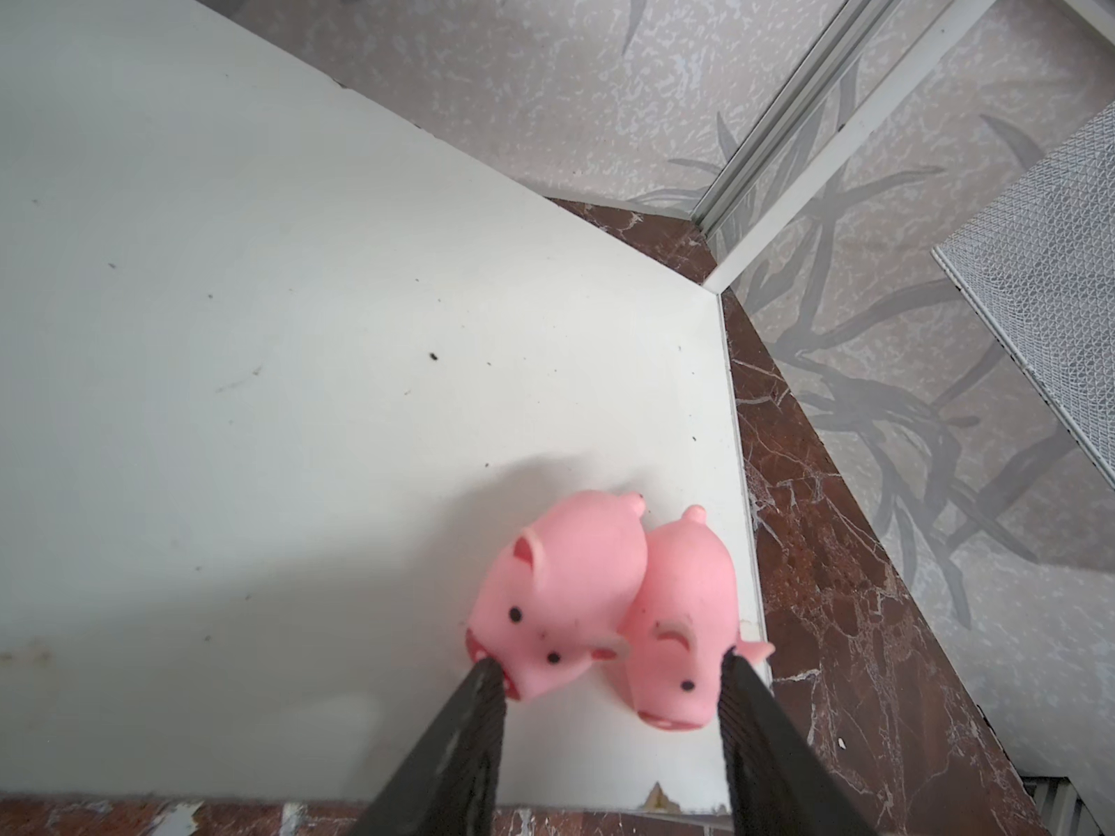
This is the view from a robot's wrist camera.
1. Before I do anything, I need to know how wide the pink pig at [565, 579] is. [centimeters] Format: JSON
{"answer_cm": 3.1}
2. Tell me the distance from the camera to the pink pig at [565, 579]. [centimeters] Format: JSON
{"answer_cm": 9.8}
